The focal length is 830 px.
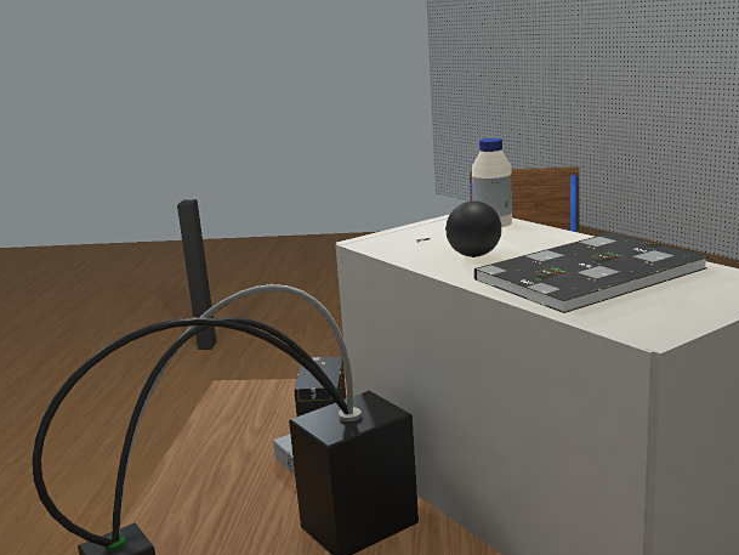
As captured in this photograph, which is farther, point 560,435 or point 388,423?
point 388,423

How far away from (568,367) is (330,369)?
0.56 m

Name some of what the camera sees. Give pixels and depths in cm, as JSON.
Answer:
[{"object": "book", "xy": [589, 271], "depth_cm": 88.0}, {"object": "bottle", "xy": [493, 179], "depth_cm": 110.2}, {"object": "ball", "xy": [473, 228], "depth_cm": 96.4}]

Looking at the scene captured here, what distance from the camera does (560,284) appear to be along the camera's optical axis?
0.85 meters

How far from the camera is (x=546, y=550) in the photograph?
34.75 inches

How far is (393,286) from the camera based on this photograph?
3.307 ft

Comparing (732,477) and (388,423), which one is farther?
(388,423)

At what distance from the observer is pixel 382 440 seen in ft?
3.13

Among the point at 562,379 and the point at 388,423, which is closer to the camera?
the point at 562,379

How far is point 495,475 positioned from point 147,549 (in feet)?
1.24

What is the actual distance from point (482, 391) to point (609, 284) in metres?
0.18

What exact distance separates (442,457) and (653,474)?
31.6 centimetres

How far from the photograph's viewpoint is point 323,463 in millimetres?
929

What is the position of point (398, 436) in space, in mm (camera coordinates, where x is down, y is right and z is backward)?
(184, 34, -967)

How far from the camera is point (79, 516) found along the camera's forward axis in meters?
2.69

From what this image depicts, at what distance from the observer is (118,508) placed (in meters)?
0.82

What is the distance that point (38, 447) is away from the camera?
2.480ft

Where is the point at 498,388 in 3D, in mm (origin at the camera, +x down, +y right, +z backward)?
(117, 137, -887)
